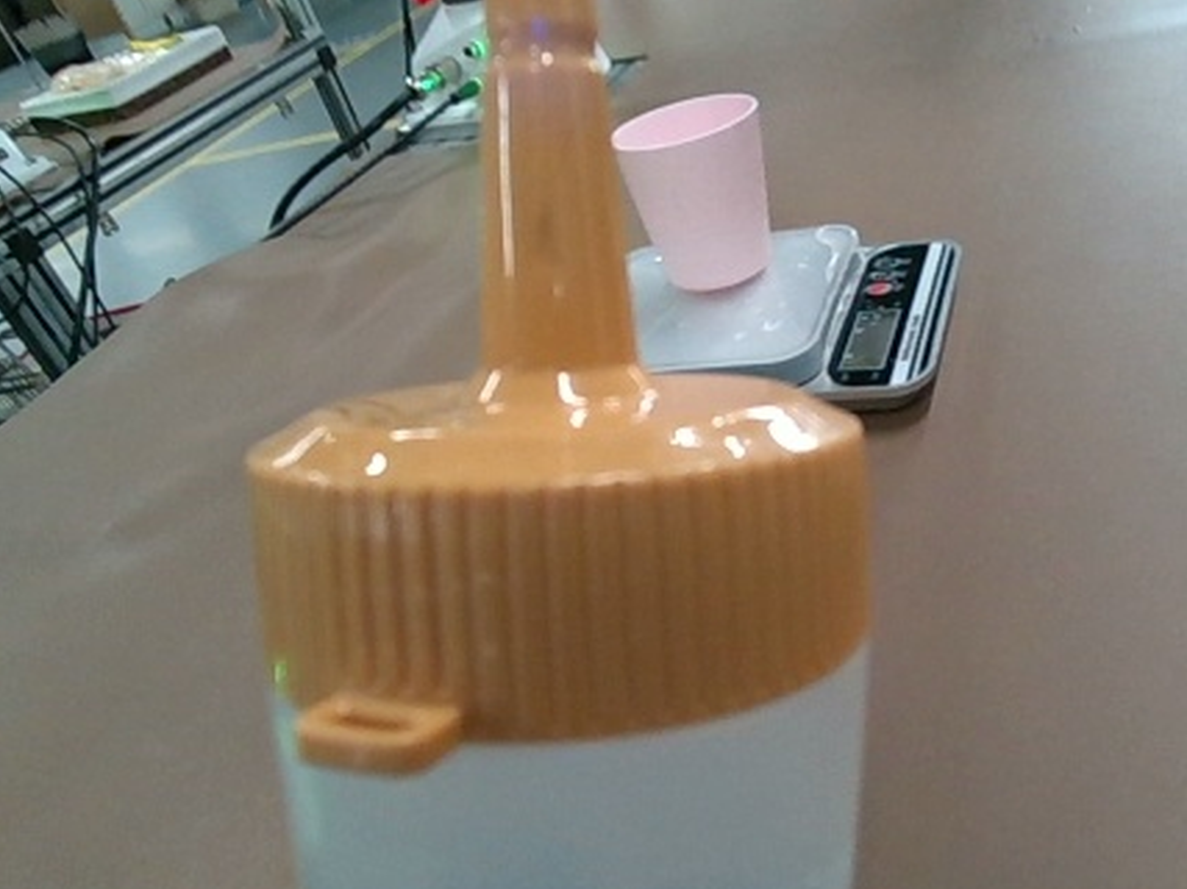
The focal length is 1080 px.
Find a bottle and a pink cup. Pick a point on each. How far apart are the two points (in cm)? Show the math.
Bottle: pixel (562, 584), depth: about 7.8 cm
Pink cup: pixel (688, 154), depth: about 51.0 cm
Difference across the image: about 16.7 cm
Depth difference = 51.0 - 7.8 = 43.2 cm
Straight-line distance = sqrt(difference across the image^2 + depth difference^2) = sqrt(16.7^2 + 43.2^2) = 46.3 cm
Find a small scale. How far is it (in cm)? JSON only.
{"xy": [840, 320], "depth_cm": 53.7}
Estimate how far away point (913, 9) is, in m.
1.03
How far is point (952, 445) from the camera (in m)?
0.47
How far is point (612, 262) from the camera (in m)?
0.09
